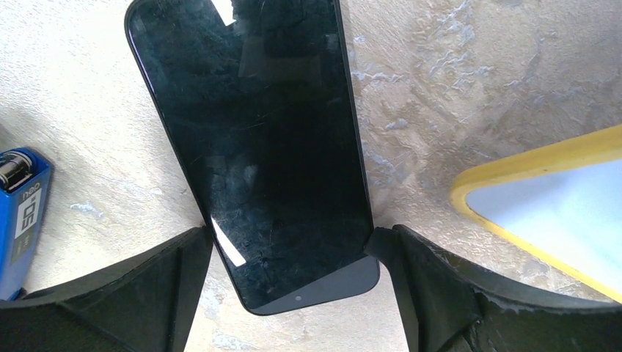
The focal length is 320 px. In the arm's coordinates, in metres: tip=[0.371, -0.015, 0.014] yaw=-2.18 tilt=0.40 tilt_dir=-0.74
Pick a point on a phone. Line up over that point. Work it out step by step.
Phone: pixel (264, 147)
Spot straight below the gripper: (299, 232)
Gap right in the picture ≈ -0.013 m
Gap up in the picture ≈ 0.043 m
Picture right, in the arm's axes = (cos(yaw), sin(yaw)) = (cos(-2.18), sin(-2.18)) = (-0.572, -0.820)
Picture up, in the arm's axes = (-sin(yaw), cos(yaw)) = (0.820, -0.572)
Move = gap right · picture right + gap up · picture up = -0.013 · (-0.572, -0.820) + 0.043 · (0.820, -0.572) = (0.043, -0.014) m
Goal = tip + move = (0.371, -0.015) + (0.043, -0.014) = (0.414, -0.029) m
Length of the move = √(0.043² + (-0.014)²) = 0.045 m
Lined up before the move (within 0.02 m)? 0.045 ≥ 0.02, so no
